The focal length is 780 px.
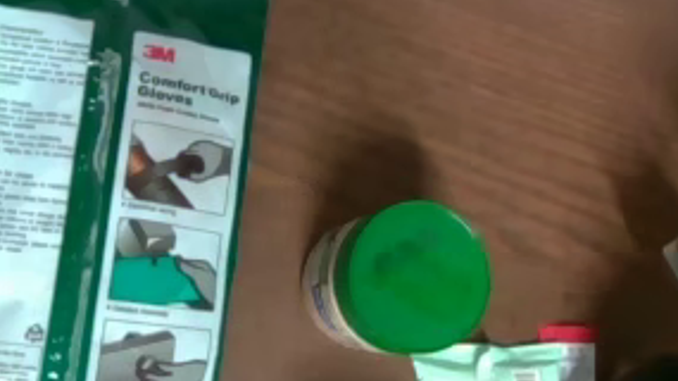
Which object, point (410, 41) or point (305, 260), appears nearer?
point (305, 260)

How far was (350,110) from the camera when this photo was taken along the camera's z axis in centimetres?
42.3

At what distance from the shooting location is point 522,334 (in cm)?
43.1

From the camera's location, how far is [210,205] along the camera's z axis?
1.243 ft

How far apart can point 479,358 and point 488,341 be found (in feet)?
0.065

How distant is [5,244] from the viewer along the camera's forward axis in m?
0.352

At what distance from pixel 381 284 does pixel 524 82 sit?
189mm

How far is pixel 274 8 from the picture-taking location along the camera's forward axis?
42.0cm

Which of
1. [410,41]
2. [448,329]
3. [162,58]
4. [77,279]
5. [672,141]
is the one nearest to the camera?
[448,329]

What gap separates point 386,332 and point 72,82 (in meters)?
0.191

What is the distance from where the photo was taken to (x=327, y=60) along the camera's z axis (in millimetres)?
424

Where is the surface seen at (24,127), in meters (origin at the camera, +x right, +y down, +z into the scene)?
(-0.148, -0.030, 0.362)

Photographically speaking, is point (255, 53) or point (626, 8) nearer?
point (255, 53)

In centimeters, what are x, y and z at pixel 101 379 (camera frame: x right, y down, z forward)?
(-10.9, 8.6, 34.7)

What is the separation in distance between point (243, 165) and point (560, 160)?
188 millimetres

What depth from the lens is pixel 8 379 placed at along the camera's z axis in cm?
33.9

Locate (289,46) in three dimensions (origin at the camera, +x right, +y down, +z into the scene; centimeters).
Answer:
(-2.7, -7.7, 41.9)

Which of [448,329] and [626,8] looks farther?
[626,8]

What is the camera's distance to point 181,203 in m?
0.373

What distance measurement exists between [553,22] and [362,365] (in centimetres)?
23.3

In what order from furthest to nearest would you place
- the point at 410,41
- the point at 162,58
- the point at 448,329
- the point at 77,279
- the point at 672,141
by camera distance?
the point at 672,141
the point at 410,41
the point at 162,58
the point at 77,279
the point at 448,329

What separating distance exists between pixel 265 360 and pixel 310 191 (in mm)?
91

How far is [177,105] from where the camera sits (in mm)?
382
